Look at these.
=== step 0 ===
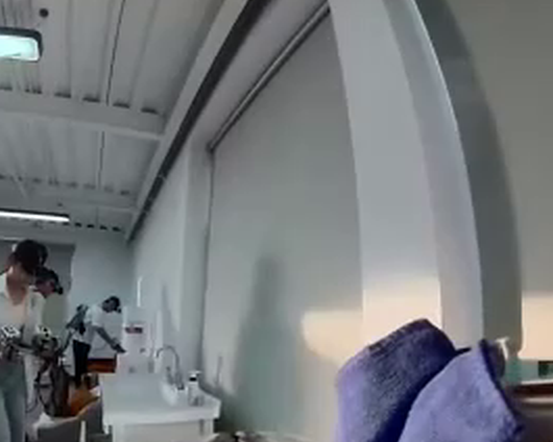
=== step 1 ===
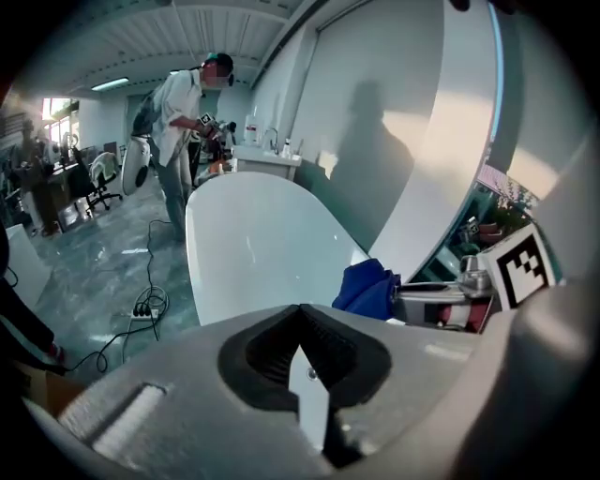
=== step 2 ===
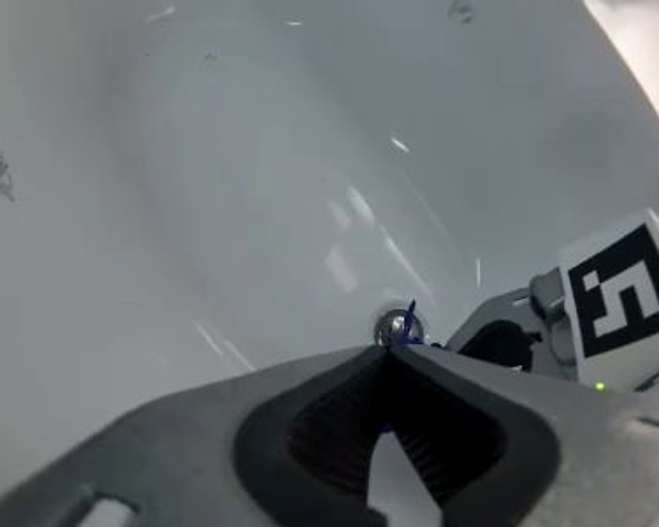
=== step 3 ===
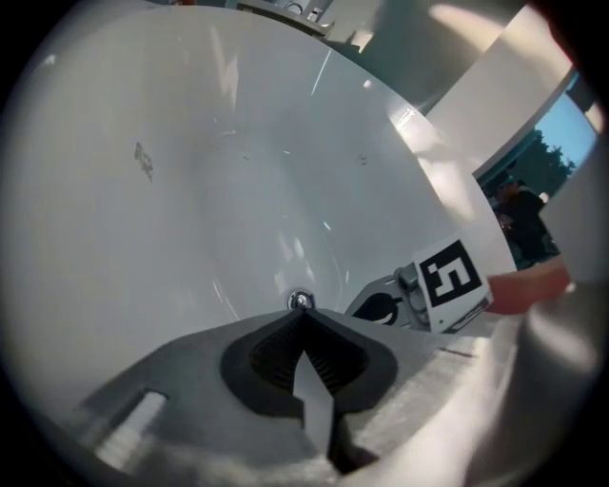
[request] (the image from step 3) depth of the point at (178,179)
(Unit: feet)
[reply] That's 1.2 ft.
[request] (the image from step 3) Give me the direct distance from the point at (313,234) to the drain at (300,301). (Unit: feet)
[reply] ~0.6 ft
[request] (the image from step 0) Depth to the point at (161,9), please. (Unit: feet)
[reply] Looks like 5.5 ft.
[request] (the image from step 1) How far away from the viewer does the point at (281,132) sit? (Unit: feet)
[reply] Roughly 4.8 ft.
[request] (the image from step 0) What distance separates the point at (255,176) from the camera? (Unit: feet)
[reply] 5.9 ft.
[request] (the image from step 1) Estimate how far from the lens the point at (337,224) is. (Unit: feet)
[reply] I'd say 2.4 ft.
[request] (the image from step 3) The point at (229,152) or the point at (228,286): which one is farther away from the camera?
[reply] It's the point at (229,152).
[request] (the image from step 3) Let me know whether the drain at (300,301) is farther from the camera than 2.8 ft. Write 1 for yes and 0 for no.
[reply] 0
